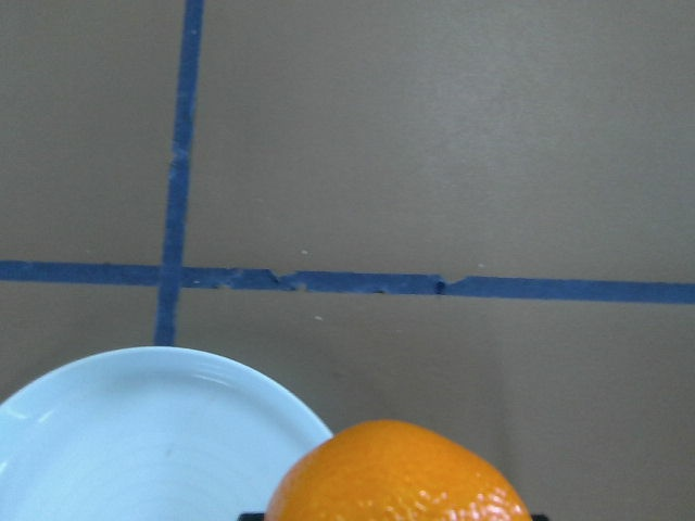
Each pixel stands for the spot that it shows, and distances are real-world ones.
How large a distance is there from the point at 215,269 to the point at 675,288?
8.66 inches

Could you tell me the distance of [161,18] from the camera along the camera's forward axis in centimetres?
26.9

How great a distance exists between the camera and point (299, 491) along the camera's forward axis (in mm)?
141

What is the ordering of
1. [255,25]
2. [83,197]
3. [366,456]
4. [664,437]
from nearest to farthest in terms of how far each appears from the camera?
[366,456], [664,437], [83,197], [255,25]

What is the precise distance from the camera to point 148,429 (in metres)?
0.224

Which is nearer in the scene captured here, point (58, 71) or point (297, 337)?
point (297, 337)

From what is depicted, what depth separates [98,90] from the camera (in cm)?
26.0

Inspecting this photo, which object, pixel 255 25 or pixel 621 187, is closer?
pixel 621 187

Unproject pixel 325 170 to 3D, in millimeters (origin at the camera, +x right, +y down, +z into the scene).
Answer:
(-12, -44, 251)

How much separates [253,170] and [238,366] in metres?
0.096

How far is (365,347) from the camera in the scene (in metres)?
0.233

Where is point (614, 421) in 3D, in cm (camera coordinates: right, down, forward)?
(12.0, 7.4, 22.6)

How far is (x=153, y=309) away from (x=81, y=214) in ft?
0.199

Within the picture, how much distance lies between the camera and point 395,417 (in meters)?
0.228

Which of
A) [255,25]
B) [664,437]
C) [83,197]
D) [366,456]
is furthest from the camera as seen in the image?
[255,25]

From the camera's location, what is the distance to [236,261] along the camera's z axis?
24.1 centimetres

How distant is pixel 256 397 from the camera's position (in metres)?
0.220

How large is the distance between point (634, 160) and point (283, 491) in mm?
226

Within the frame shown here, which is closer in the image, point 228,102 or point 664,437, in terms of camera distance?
point 664,437

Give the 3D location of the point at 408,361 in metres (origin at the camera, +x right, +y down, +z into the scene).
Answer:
(0.028, 0.048, 0.232)

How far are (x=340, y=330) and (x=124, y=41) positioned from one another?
0.191m

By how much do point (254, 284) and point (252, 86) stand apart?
10.4 centimetres

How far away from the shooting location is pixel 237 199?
24.8 centimetres
